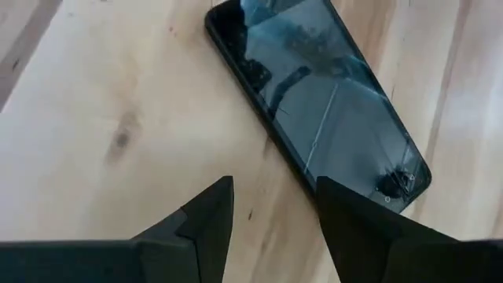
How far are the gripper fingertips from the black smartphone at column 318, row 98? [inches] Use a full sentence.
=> The straight-line distance between the gripper tips and the black smartphone at column 318, row 98 is 2.8 in.
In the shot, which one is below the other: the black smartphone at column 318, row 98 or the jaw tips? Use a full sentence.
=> In the shot, the jaw tips are below the black smartphone at column 318, row 98.
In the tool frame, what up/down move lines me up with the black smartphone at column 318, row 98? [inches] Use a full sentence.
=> For the arm to point straight at the black smartphone at column 318, row 98, its up/down shift in the gripper's frame is 1.1 in up.
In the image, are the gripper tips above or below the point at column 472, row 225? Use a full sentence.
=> In the image, the gripper tips are above the point at column 472, row 225.
